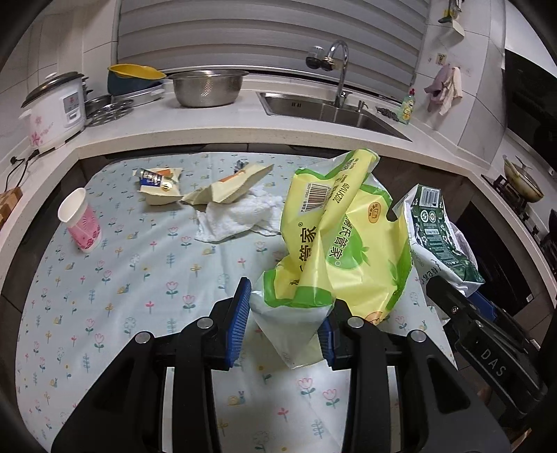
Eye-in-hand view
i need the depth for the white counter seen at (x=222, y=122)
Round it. around 47 cm
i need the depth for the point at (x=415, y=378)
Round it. around 4 cm
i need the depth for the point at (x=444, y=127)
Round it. around 80 cm
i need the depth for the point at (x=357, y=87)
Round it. around 96 cm
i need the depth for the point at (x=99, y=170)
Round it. around 42 cm
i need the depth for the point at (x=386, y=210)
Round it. around 17 cm
